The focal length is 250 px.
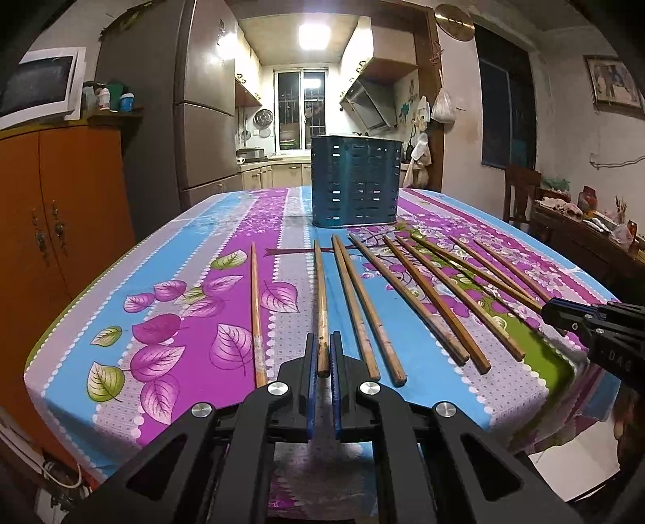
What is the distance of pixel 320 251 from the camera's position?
29.2 centimetres

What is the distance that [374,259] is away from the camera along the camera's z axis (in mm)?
266

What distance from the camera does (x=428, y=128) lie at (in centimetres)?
139.1

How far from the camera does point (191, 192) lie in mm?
835

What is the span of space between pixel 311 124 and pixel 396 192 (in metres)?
3.636

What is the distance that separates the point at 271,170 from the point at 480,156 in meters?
2.489

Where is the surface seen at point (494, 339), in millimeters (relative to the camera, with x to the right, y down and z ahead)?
(133, 50, 153)

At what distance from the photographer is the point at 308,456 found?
9.2cm

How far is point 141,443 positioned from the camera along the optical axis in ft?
0.268

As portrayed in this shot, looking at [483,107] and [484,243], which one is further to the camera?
[483,107]

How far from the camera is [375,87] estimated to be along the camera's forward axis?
189.8cm

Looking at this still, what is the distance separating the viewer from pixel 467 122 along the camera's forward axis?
4.223ft

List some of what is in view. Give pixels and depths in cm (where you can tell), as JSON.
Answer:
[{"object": "orange cabinet", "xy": [61, 209]}, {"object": "cluttered side table", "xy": [585, 225]}, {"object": "flowered tablecloth", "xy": [169, 306], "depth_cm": 19.6}, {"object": "blue perforated utensil holder", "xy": [357, 181], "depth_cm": 35.3}, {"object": "fridge", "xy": [202, 100], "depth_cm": 76.3}]

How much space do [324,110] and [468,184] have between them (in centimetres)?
269.7

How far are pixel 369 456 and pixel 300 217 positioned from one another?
39.5 centimetres

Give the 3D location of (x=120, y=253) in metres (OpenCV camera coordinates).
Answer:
(-0.755, -0.080, 0.706)

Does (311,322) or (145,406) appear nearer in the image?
(145,406)

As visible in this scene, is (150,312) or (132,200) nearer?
(150,312)
